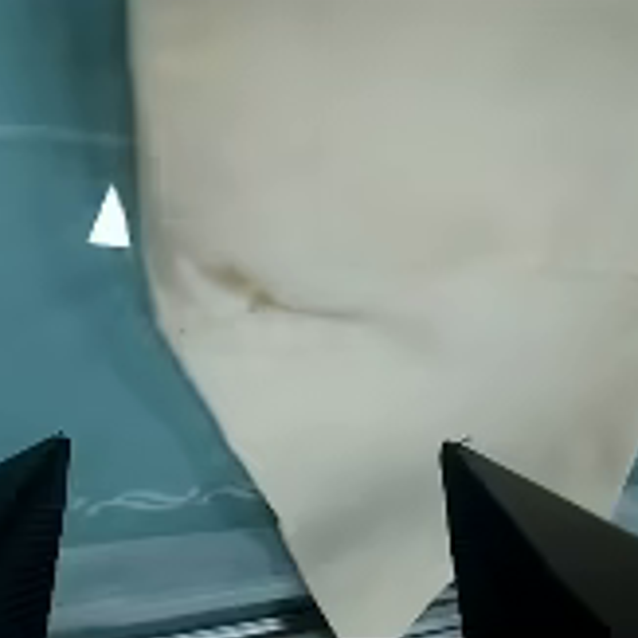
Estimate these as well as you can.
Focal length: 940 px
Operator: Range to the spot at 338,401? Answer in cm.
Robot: 27.9 centimeters or so.
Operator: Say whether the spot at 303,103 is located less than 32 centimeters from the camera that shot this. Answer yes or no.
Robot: Yes.
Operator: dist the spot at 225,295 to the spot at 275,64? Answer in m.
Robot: Estimated: 0.061 meters.
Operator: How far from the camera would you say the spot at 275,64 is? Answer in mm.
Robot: The spot at 275,64 sits about 190 millimeters away.
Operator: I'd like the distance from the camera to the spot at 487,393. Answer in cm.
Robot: 31.4 centimeters from the camera.
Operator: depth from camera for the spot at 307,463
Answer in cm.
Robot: The depth is 29.5 centimeters.
